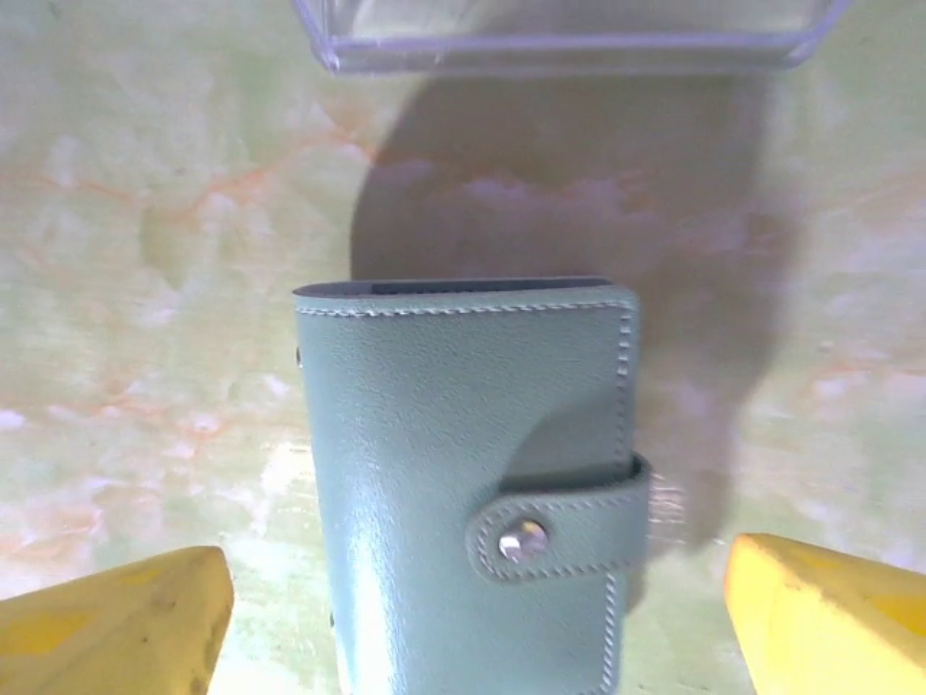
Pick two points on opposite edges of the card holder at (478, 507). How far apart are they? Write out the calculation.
Real size ≈ 7.3 cm
Edge pixels: (317, 490), (650, 485)
Size in pixels = √((650 - 317)² + (490 - 485)²) = 333 px
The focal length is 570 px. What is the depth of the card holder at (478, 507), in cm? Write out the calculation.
Depth = focal length · real size / size in pixels = 570 · 7.3 / 333 = 12.5 cm
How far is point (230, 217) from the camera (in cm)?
13.7
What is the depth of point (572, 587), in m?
0.12
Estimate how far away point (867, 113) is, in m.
0.12
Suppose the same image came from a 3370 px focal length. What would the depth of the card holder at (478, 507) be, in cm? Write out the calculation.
Depth = focal length · real size / size in pixels = 3370 · 7.3 / 333 = 73.9 cm
